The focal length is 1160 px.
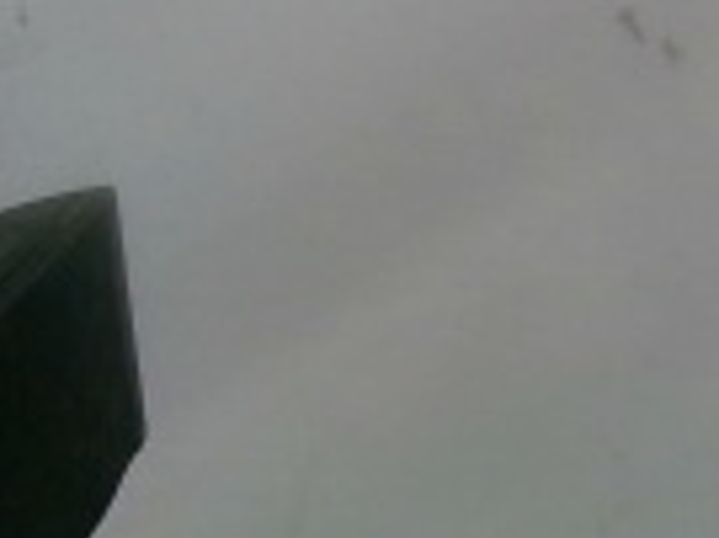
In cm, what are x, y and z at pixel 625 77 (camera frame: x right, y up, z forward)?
(5.5, 3.9, 23.1)

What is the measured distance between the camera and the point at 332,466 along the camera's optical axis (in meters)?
0.253

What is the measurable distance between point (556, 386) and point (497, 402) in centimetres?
1.3

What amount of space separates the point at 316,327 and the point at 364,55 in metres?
0.057

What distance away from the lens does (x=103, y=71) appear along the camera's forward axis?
0.244m

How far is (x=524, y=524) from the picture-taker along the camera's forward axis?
0.250 meters

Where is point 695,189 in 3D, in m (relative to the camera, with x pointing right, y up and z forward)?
(0.070, 0.016, 0.233)

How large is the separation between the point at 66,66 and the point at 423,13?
74mm

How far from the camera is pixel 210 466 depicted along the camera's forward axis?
256 mm

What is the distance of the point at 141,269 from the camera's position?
0.251 metres

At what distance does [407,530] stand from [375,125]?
87mm

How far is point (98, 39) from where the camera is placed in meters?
0.243

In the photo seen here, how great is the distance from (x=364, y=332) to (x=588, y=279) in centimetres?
4.8

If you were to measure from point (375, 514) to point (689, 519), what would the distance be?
0.220 feet

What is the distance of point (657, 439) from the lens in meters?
0.243

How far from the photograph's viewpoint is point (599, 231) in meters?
0.238

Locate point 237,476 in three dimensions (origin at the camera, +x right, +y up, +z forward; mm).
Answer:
(-25, -43, 256)

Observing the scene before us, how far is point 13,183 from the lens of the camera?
251 millimetres
